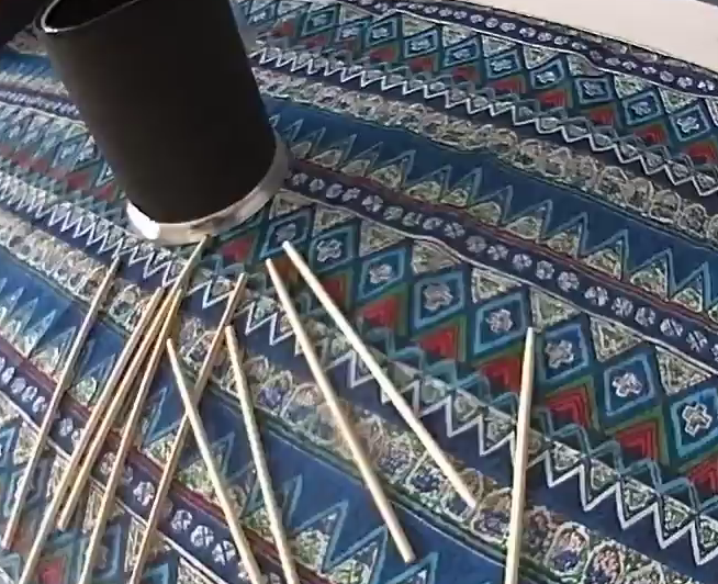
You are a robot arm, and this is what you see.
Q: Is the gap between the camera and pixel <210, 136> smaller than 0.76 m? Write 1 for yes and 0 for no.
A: 1
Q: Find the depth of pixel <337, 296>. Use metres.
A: 0.37 m
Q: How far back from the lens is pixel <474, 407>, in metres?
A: 0.31 m
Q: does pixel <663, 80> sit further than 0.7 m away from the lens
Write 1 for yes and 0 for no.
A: 0
